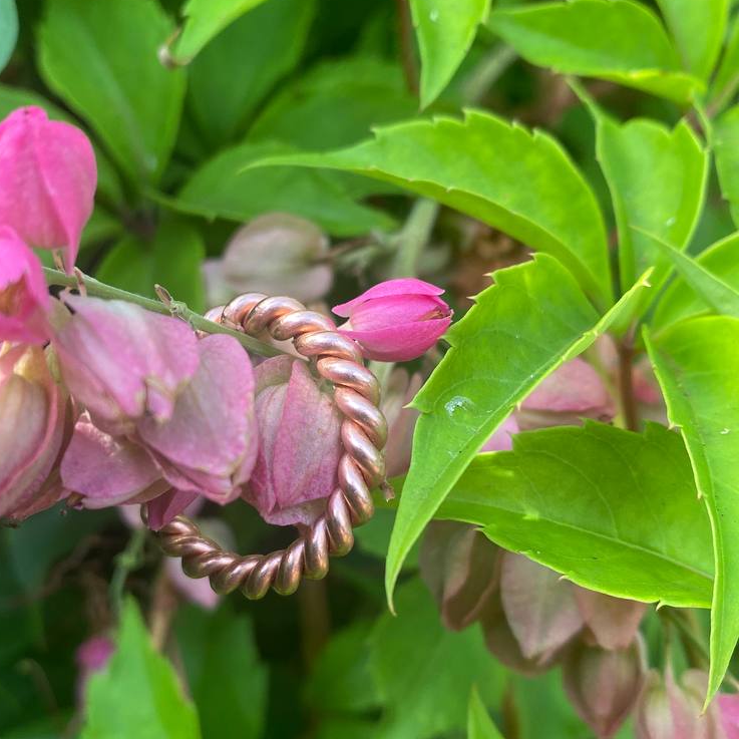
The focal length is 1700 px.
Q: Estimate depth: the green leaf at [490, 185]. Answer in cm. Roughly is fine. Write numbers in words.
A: Fifteen centimetres
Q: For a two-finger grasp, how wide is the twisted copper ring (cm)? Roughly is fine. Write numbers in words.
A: Two centimetres
